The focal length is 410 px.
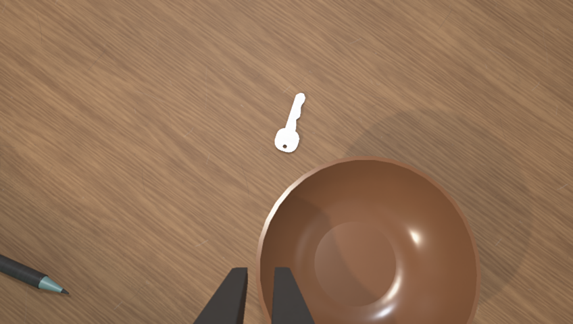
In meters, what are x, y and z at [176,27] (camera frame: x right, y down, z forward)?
(-0.097, -0.118, 0.361)

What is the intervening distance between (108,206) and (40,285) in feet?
0.241

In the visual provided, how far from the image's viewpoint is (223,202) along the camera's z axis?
33.7 centimetres

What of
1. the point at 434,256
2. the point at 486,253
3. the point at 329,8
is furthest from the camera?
the point at 329,8

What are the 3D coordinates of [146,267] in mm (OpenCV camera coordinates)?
(-109, 83, 324)

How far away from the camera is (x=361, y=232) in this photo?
0.335 m

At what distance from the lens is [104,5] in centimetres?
36.0

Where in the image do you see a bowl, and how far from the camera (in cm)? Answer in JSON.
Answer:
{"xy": [371, 246], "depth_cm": 33.4}

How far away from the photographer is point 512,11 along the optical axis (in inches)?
15.10

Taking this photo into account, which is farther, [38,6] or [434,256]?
[38,6]

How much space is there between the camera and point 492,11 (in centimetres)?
38.2

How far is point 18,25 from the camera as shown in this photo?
35.2cm

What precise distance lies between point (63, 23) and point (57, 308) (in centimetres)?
23.4

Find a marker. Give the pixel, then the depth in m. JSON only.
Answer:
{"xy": [28, 275], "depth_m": 0.307}

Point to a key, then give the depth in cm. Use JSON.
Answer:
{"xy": [290, 132], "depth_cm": 34.7}

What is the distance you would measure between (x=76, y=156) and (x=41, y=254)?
0.080 m

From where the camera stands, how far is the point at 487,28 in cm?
37.9

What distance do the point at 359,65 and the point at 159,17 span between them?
18.0 cm

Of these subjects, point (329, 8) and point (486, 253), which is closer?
point (486, 253)

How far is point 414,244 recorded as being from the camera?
330 mm
